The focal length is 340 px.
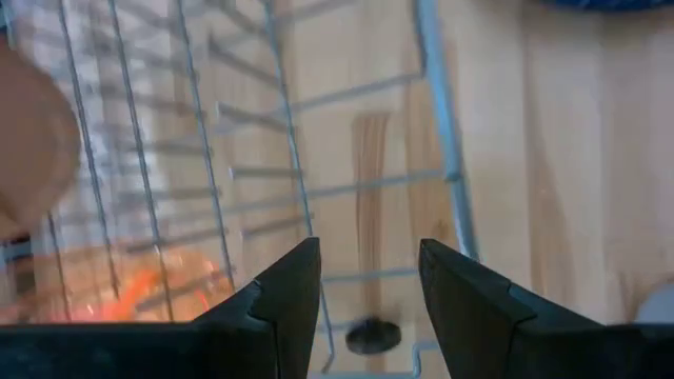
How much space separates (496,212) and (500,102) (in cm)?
8.1

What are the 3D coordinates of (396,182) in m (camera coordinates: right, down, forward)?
(0.046, -0.008, 0.276)

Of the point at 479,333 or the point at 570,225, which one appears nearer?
the point at 479,333

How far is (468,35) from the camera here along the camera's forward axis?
25.3 cm

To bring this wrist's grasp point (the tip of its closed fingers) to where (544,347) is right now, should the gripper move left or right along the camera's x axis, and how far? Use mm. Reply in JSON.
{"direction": "right", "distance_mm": 21}

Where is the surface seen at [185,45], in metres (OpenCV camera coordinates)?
(-0.148, -0.141, 0.325)

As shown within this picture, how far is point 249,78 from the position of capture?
30.8 centimetres

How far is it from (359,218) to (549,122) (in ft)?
0.517

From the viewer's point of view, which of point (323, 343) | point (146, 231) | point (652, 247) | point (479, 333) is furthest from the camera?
point (146, 231)

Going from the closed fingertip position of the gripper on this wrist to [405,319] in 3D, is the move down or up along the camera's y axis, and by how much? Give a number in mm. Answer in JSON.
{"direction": "down", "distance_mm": 85}

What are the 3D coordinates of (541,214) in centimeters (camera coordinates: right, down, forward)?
(14.7, 1.5, 24.7)

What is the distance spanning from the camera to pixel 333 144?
289 mm

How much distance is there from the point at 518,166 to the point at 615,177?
0.202 feet

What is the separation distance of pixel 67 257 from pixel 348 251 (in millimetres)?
336

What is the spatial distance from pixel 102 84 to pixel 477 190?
1.267ft

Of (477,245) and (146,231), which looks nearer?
(477,245)

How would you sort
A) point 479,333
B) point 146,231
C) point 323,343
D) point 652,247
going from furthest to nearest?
point 146,231 → point 323,343 → point 652,247 → point 479,333

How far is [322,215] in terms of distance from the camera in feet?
0.970

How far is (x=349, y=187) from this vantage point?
0.287 meters

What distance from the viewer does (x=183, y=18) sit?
32.3 centimetres

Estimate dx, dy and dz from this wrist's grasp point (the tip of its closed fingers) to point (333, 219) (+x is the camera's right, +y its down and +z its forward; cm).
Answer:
(-1.6, 0.4, 18.3)

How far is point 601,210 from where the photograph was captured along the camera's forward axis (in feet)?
0.775

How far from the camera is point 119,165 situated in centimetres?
35.9

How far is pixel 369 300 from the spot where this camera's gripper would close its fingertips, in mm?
194

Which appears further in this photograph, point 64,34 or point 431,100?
point 64,34

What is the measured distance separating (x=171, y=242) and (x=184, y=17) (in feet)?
0.724

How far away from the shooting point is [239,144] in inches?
12.40
